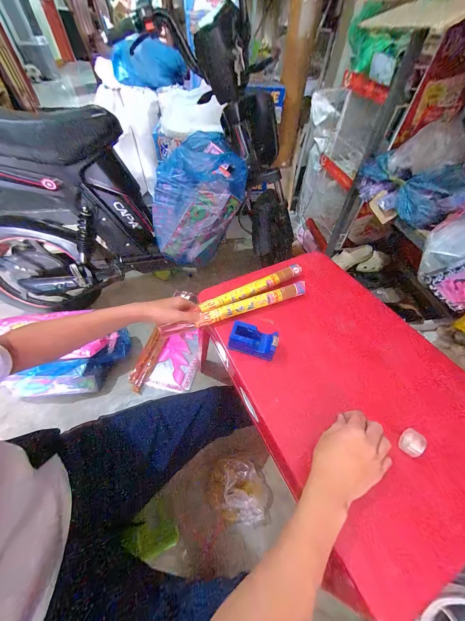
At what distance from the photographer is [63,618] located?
0.341 m

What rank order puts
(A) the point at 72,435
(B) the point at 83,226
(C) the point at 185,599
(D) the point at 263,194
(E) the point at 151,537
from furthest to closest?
(D) the point at 263,194, (B) the point at 83,226, (E) the point at 151,537, (A) the point at 72,435, (C) the point at 185,599

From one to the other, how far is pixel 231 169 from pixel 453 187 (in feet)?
2.250

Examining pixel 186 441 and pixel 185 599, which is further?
pixel 186 441

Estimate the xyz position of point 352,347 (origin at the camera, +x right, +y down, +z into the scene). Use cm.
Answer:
(31.2, 9.7, 57.5)

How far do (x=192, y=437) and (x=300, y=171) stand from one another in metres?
1.734

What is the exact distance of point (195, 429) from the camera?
0.601m

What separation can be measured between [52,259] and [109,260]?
26.2 centimetres

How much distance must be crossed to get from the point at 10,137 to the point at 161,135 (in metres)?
0.656

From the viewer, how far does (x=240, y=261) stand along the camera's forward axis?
1205mm

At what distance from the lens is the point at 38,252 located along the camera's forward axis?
0.942 metres

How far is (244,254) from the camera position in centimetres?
117.7

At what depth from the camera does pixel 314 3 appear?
119.9 cm

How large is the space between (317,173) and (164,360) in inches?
54.52

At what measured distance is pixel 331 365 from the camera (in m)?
0.579

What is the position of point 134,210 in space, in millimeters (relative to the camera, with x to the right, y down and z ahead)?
(-380, -388, 858)

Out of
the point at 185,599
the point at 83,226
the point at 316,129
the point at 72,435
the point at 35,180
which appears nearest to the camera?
the point at 185,599

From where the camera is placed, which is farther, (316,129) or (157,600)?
(316,129)

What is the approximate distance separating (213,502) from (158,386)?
18.16 inches

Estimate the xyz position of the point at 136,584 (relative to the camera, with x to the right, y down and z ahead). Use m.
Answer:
(-0.167, 0.473, 0.382)

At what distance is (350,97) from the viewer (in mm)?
1036

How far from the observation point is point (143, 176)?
57.23 inches

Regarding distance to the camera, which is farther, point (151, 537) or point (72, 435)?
point (151, 537)
